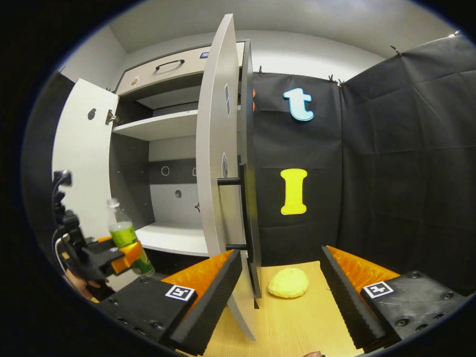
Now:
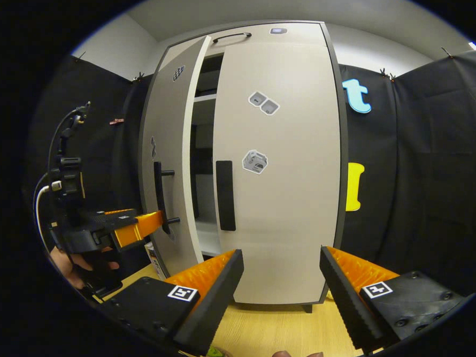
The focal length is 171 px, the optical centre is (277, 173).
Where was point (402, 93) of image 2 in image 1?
[348, 98]
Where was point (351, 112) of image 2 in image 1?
[292, 121]
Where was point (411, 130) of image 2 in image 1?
[355, 133]
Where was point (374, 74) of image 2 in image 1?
[321, 81]
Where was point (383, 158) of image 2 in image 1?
[328, 162]
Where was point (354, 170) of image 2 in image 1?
[294, 175]
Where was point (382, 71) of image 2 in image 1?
[330, 77]
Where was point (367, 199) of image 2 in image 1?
[313, 202]
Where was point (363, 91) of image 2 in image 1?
[307, 99]
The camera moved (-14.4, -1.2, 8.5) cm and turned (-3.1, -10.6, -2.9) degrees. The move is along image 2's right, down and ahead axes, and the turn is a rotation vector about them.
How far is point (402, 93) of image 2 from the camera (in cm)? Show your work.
Match in image 1: (348, 98)
Lens distortion: too large to triangulate
Estimated depth ≈ 87.4 cm
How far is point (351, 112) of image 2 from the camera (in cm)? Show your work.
Match in image 1: (292, 121)
Lens distortion: too large to triangulate
Estimated depth ≈ 94.8 cm
